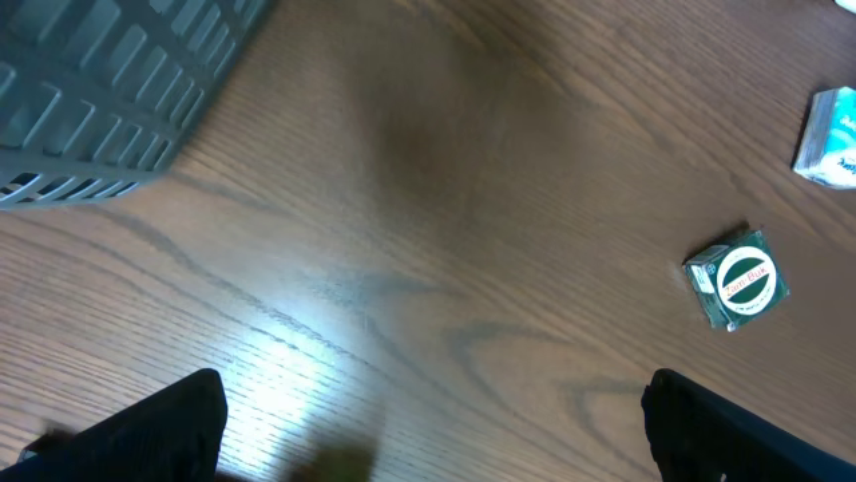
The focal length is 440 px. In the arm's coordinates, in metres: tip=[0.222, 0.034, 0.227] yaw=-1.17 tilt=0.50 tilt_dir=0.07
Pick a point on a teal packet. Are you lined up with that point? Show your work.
Teal packet: pixel (828, 134)
Going straight down, the gripper lands at: (374, 289)
Gap right in the picture ≈ 0.372 m
Gap up in the picture ≈ 0.130 m
Picture right, in the arm's axes = (cos(yaw), sin(yaw)) = (cos(-1.17), sin(-1.17)) = (0.390, -0.921)
Picture up, in the arm's axes = (-sin(yaw), cos(yaw)) = (0.921, 0.390)
Move = gap right * picture right + gap up * picture up = 0.372 * (0.390, -0.921) + 0.130 * (0.921, 0.390) = (0.265, -0.292) m
Target = tip + move = (0.222, 0.034) + (0.265, -0.292) = (0.487, -0.258) m
Length of the move = sqrt(0.265^2 + (-0.292)^2) = 0.394 m
Lined up (within 0.02 m)? 0.394 >= 0.02, so no
